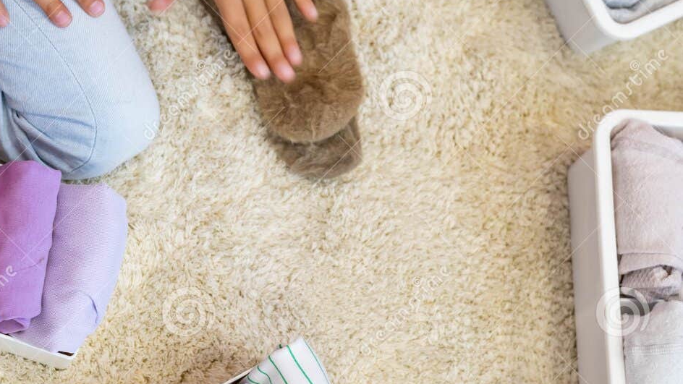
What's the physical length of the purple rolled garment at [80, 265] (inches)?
5.1 in

